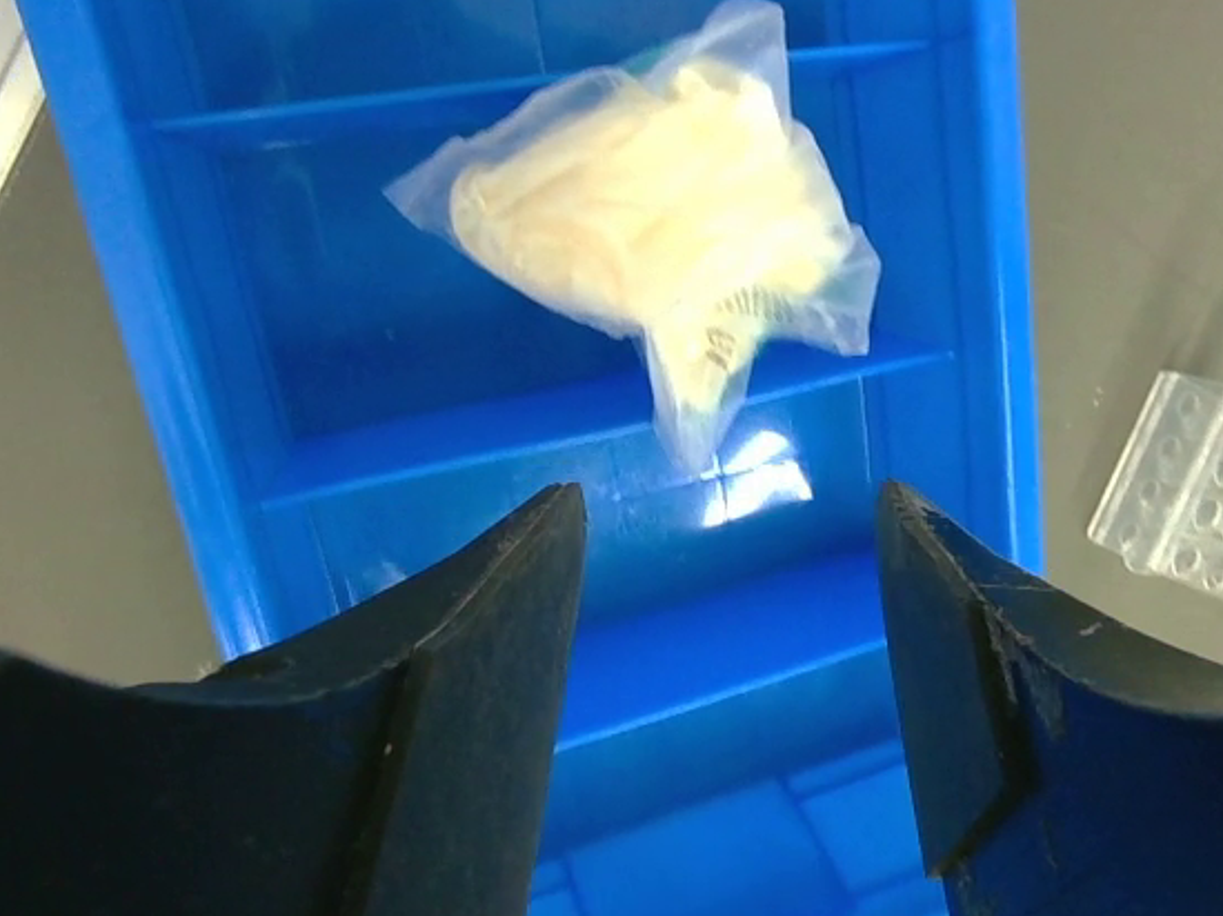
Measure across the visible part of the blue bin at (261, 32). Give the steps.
Physical size: about 19.9 cm
Opposite edges: (142, 395), (1030, 387)
Size in the image = sqrt((1030 - 142)^2 + (395 - 387)^2) = 888 px
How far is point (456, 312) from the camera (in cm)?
25.3
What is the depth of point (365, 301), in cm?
24.4
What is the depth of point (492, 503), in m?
0.268
